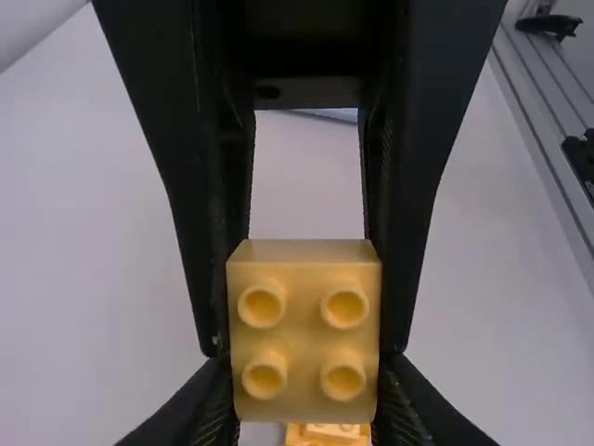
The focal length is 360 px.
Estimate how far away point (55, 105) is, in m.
0.400
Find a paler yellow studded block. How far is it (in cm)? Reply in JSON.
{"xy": [303, 296], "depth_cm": 7.1}
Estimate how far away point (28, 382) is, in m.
0.234
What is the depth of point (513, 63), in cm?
61.3
